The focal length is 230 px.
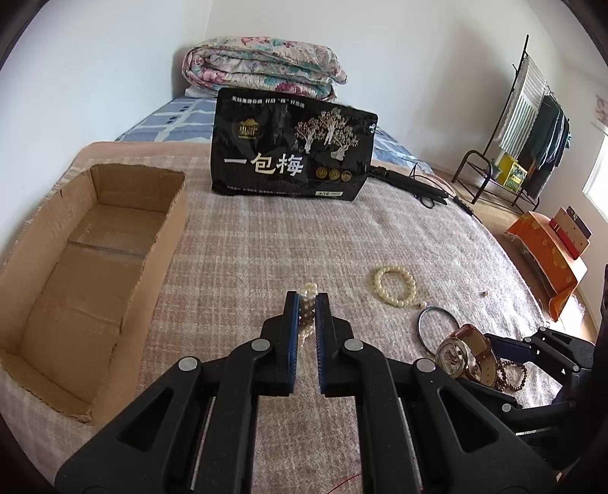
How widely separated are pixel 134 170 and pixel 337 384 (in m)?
0.296

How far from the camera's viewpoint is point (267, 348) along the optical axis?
7.6 centimetres

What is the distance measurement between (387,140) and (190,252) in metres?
0.902

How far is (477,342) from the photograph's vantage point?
0.474 ft

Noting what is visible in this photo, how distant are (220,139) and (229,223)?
110mm

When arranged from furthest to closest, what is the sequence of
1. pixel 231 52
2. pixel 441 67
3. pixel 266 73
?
pixel 441 67 > pixel 266 73 > pixel 231 52

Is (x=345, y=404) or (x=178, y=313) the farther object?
(x=178, y=313)

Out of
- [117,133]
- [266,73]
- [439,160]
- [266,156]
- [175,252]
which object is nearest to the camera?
[175,252]

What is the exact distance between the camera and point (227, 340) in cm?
17.5

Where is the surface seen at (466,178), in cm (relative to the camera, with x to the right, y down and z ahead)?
(158.6, -61.0, 186.2)

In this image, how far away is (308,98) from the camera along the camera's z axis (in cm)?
26.9

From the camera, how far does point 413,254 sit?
315 mm

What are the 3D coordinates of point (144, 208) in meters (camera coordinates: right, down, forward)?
(-0.206, -0.040, 0.247)

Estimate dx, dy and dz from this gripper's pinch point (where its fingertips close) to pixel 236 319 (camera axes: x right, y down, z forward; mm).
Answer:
(-60, 35, 62)

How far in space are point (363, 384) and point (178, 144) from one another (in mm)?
501

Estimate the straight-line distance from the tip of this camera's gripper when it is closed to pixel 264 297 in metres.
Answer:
0.096

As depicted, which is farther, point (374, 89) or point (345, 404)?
point (374, 89)

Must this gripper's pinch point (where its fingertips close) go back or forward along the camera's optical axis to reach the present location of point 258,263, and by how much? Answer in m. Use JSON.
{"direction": "forward", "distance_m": 0.113}

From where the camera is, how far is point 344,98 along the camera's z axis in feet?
4.532

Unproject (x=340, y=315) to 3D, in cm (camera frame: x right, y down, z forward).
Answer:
(3.4, 7.4, 21.9)

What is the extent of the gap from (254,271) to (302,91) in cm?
98.0

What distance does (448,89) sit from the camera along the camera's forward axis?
52.44 inches

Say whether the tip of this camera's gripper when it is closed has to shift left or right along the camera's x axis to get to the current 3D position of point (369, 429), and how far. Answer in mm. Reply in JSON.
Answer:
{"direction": "right", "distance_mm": 17}

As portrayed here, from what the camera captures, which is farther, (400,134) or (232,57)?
(400,134)

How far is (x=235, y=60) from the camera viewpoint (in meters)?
0.744

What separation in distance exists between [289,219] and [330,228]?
55 millimetres

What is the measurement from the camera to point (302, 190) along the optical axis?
0.341 m
